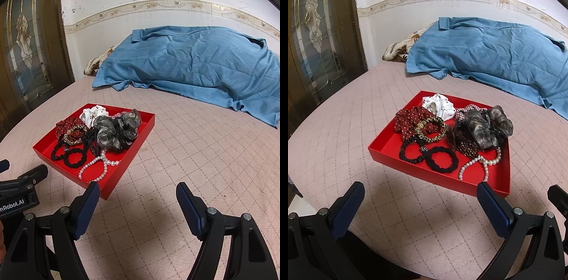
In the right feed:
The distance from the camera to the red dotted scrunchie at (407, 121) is 27.3 cm.
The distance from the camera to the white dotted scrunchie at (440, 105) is 28.5 cm.
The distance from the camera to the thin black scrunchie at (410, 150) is 24.6 cm.
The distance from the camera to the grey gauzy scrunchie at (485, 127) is 22.7 cm.
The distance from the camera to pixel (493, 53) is 43.4 cm.
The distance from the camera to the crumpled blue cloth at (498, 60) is 44.2 cm.
